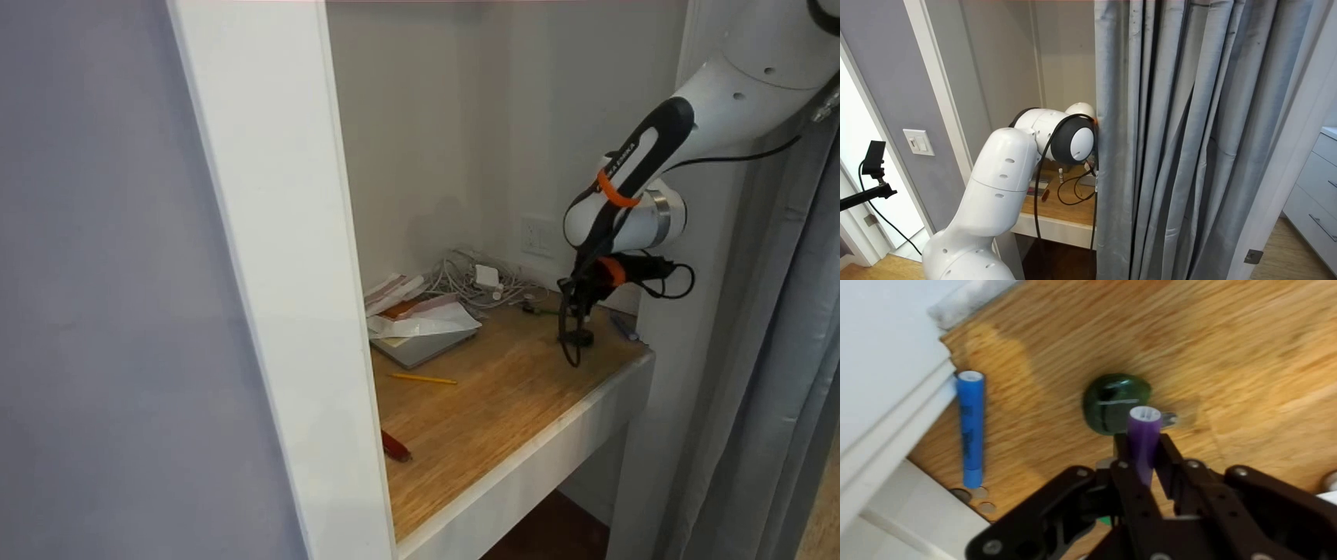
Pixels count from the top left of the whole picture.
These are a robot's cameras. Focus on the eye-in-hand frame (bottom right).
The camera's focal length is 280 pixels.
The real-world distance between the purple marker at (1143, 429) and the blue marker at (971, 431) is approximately 14.8 centimeters.
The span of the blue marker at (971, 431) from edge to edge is 1.7 centimeters.
